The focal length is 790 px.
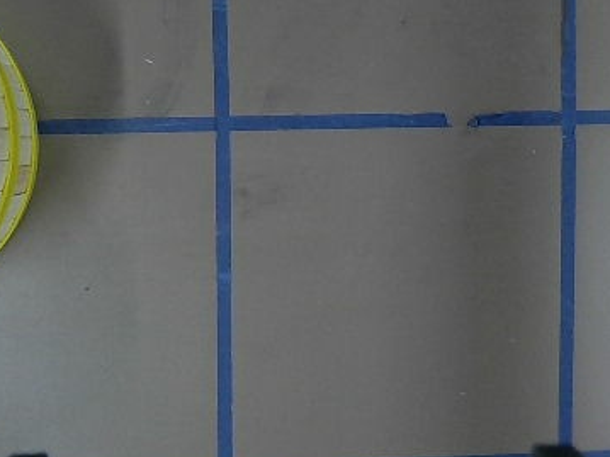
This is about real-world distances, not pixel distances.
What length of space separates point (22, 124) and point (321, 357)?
0.824 feet

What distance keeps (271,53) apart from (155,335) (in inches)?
8.07

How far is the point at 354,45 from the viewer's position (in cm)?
52.3

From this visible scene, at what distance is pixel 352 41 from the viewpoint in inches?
20.57

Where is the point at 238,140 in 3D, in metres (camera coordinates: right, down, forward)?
(-0.044, -0.059, 0.521)

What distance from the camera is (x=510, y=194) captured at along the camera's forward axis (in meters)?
0.549

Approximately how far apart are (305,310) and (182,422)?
0.370 ft

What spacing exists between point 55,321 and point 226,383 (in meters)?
0.123

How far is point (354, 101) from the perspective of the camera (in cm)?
52.8

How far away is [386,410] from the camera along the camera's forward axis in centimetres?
55.7

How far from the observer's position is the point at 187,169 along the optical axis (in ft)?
1.702

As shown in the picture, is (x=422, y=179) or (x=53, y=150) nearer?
(x=53, y=150)

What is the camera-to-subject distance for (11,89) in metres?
0.449

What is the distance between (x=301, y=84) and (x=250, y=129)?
4.6 centimetres

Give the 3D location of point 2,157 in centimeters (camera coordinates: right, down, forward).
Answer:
(-16.7, -3.9, 41.9)

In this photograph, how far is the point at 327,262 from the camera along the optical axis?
539mm

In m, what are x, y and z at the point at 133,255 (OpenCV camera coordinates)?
(-0.115, 0.018, 0.521)

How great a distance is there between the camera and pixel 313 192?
0.532 m

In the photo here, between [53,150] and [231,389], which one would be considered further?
[231,389]

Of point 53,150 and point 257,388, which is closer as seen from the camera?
point 53,150

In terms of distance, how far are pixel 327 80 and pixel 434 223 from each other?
121 mm
